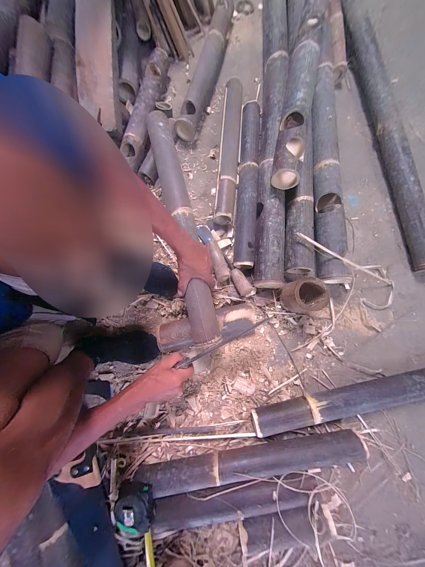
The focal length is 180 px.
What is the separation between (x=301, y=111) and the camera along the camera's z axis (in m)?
0.50

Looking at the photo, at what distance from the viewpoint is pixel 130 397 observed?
0.36 m

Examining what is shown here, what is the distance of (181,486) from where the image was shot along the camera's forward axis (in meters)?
0.43

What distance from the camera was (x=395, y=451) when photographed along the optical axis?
481 millimetres

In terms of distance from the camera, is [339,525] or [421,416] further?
[421,416]

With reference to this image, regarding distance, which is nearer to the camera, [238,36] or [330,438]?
[330,438]

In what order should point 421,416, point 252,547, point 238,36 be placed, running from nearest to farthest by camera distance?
1. point 252,547
2. point 421,416
3. point 238,36

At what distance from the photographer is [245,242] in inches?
21.15

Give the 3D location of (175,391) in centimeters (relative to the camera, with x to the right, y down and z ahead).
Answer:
(-7.9, 23.3, 38.9)

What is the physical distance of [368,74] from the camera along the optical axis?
0.64 meters

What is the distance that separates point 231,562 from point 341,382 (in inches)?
20.06

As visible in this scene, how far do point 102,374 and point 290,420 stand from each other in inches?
20.74

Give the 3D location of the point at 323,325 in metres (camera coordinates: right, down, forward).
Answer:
(0.334, 0.128, 0.542)

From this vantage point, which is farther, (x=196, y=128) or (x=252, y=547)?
(x=196, y=128)

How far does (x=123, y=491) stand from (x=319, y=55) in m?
1.28

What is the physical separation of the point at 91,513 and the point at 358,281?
0.94 metres

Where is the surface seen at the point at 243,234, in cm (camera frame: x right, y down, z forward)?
(9.5, -14.7, 54.3)

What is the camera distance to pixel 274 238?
20.11 inches

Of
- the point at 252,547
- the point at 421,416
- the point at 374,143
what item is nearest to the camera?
the point at 252,547

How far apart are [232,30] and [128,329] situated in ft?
4.13

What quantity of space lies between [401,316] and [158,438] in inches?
30.88

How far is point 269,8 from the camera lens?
25.33 inches

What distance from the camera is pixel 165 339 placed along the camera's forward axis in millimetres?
498
